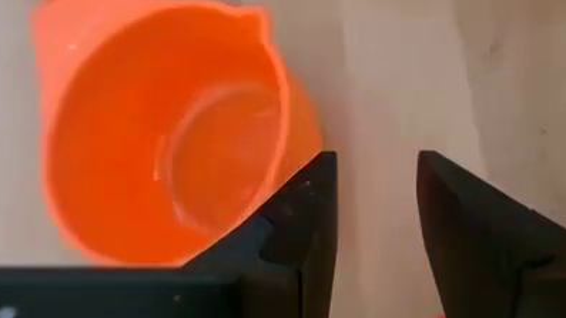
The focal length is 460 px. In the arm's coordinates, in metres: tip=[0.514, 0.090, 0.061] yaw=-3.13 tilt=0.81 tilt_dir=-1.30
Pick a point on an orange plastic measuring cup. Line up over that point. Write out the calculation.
Orange plastic measuring cup: at (181, 129)
Where the gripper would land: (409, 221)
Gap right in the picture ≈ -0.091 m
Gap up in the picture ≈ 0.040 m
Picture right, in the arm's axes = (cos(yaw), sin(yaw)) = (cos(-3.13), sin(-3.13)) = (-1.000, -0.012)
Picture up, in the arm's axes = (-sin(yaw), cos(yaw)) = (0.012, -1.000)
Move = gap right × picture right + gap up × picture up = -0.091 × (-1.000, -0.012) + 0.040 × (0.012, -1.000) = (0.091, -0.039) m
New position = tip + move = (0.514, 0.090) + (0.091, -0.039) = (0.605, 0.051) m
Distance to move = √(0.091² + (-0.039)²) = 0.099 m
Already lined up (within 0.02 m)? 0.099 ≥ 0.02, so no
